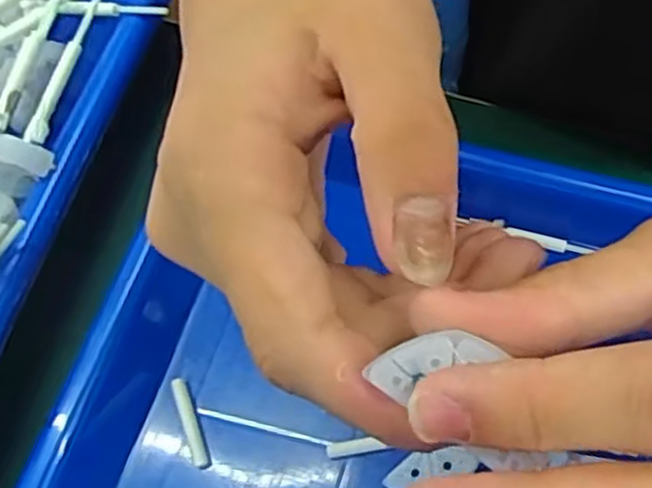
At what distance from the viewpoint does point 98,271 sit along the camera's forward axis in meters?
0.321

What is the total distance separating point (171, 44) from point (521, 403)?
25.8cm

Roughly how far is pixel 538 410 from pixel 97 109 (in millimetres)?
240

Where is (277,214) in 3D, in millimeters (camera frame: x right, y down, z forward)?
(-9, -6, 155)

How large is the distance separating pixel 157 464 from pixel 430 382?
0.580 ft

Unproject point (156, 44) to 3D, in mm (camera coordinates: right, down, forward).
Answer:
(-65, -81, 330)

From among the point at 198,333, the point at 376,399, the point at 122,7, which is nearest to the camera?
the point at 376,399

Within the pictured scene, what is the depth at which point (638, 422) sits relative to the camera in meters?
0.112

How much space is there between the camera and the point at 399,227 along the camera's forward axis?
0.493ft

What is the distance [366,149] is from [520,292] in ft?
0.141

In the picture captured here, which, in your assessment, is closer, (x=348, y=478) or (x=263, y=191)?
(x=263, y=191)

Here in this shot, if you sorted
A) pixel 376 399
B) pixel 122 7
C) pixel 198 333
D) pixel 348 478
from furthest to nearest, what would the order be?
1. pixel 122 7
2. pixel 198 333
3. pixel 348 478
4. pixel 376 399

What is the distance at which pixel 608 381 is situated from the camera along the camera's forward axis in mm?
115

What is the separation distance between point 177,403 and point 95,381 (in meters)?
0.029

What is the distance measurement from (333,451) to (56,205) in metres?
0.135

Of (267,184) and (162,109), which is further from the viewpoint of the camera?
(162,109)

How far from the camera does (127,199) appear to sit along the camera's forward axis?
330 millimetres

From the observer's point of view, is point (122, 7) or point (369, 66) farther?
point (122, 7)

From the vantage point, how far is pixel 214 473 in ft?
0.897

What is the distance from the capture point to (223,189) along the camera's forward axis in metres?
0.155

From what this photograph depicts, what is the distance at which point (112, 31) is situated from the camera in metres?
0.324

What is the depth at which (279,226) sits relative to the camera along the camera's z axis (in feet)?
0.505

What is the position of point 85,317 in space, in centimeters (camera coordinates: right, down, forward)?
(-9.1, 3.0, 31.9)
